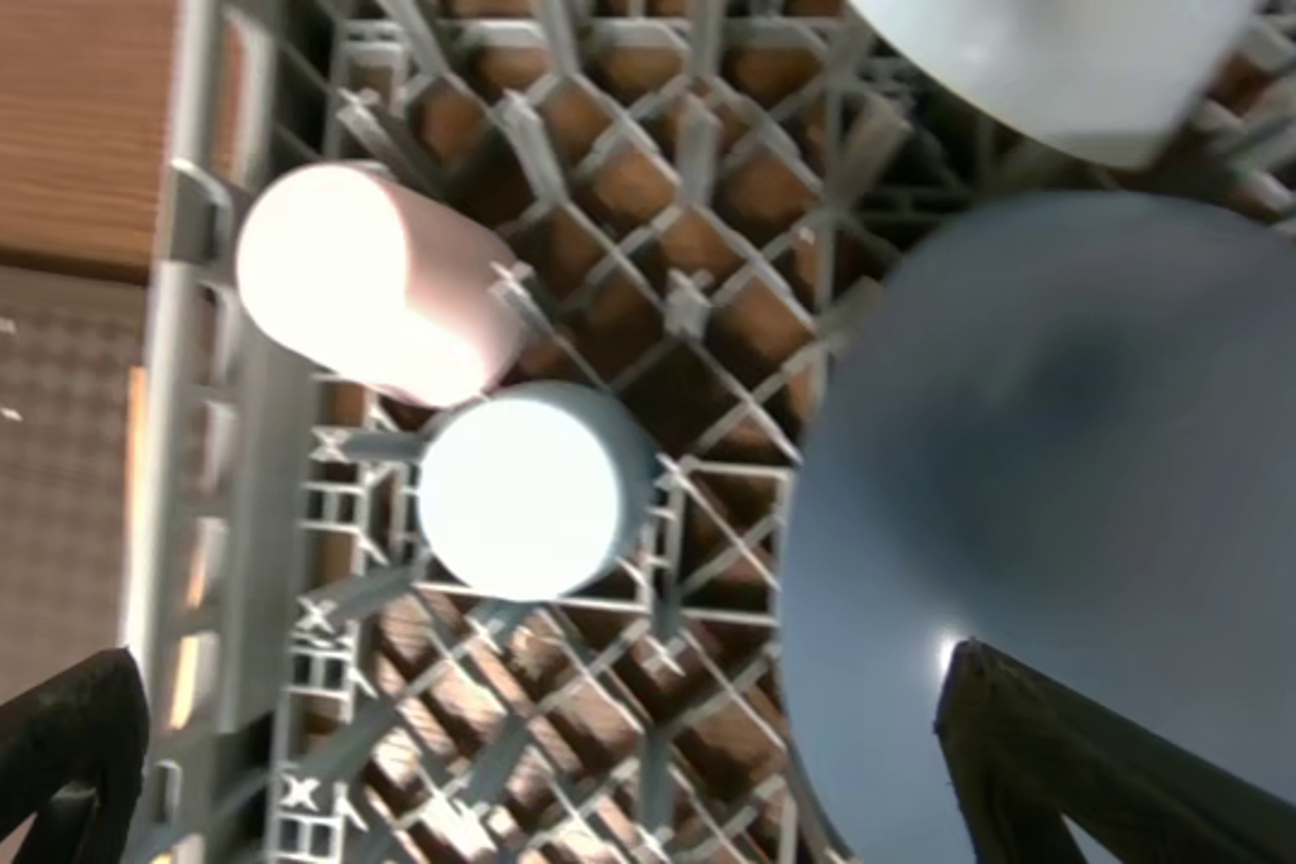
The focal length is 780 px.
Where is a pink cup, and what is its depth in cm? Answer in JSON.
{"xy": [368, 265], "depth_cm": 22.5}
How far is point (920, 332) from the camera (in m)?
0.18
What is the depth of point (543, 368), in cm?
31.4
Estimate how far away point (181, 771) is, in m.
0.26
